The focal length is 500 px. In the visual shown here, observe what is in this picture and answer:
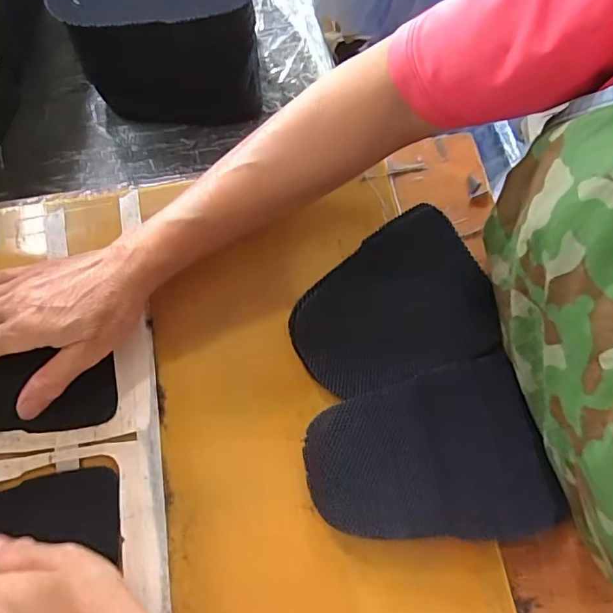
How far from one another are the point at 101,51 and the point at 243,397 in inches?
10.86

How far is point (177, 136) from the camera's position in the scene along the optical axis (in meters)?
0.440

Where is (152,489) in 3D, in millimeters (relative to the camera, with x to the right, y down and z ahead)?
(-102, 118, 331)

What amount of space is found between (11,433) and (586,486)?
1.097 ft

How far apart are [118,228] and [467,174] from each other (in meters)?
0.280

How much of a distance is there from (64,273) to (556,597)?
37.2 cm

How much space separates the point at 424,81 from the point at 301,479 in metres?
0.260

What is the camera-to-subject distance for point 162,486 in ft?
1.095

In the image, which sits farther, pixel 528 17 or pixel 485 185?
pixel 485 185

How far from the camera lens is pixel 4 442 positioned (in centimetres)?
33.0

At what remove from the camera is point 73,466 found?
0.332 meters

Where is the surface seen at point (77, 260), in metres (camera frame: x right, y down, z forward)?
(-0.159, -0.032, 0.332)

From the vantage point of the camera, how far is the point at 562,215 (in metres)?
0.234

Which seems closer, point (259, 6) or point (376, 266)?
point (376, 266)

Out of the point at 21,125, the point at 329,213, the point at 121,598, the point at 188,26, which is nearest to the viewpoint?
the point at 121,598

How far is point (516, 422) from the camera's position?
0.348 meters

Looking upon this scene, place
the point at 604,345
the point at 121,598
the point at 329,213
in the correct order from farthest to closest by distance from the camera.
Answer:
1. the point at 329,213
2. the point at 121,598
3. the point at 604,345

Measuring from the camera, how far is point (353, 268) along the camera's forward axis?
1.213 feet

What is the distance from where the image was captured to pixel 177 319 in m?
0.357

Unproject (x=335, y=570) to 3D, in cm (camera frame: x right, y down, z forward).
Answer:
(1.6, 16.2, 33.0)

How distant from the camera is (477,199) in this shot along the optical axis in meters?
0.398

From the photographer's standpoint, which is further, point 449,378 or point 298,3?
point 298,3

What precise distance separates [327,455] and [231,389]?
7.8 cm
